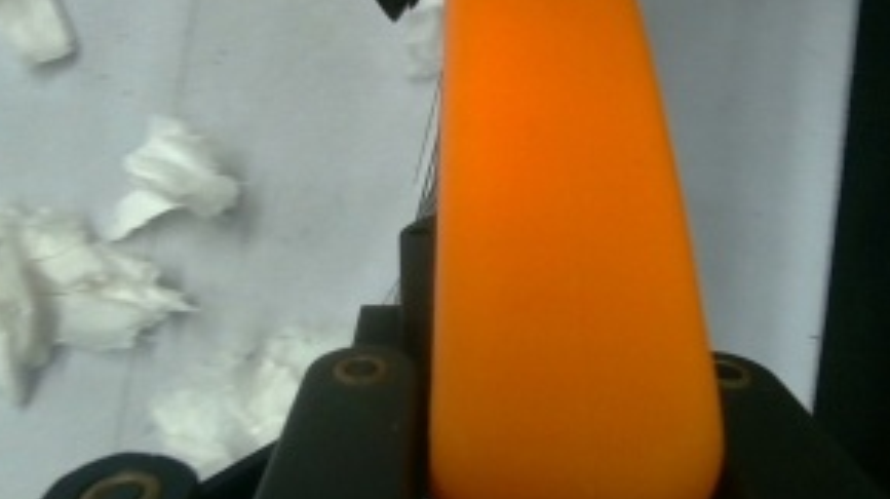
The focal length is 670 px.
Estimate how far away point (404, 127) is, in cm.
19.7
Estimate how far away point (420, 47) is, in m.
0.20
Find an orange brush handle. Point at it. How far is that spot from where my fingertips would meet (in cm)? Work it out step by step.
Where the fingertips would meet: pixel (488, 307), depth: about 10.8 cm
Orange brush handle: pixel (574, 389), depth: about 7.1 cm
Ahead = object depth - fingertip depth = 7.1 - 10.8 = -3.7 cm
Right of the fingertips: about 0.7 cm
Down from the fingertips: about 1.0 cm
Straight-line distance = sqrt(ahead^2 + right^2 + down^2) = sqrt((-3.7)^2 + 0.7^2 + 1.0^2) = 3.9 cm
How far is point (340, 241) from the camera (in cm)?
19.4
